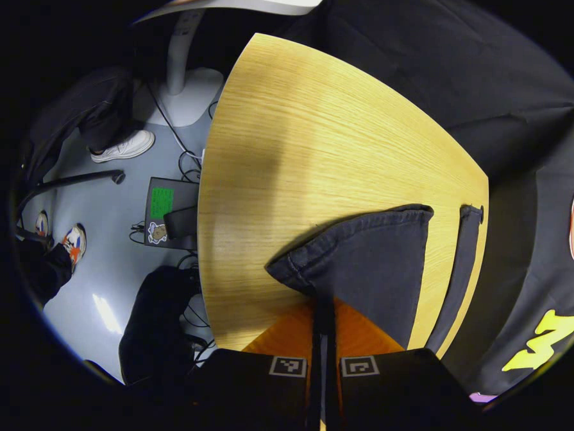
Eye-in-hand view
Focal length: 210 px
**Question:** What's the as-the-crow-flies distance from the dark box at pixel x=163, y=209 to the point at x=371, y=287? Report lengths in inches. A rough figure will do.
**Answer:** 19 in

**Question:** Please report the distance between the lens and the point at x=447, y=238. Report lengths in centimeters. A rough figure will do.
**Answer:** 25 cm

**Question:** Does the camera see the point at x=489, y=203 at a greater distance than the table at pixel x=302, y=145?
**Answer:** yes

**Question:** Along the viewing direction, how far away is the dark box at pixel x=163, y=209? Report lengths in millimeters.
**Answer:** 439 mm

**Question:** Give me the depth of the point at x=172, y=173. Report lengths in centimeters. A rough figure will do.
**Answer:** 83 cm

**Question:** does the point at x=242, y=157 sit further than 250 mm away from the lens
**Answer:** no

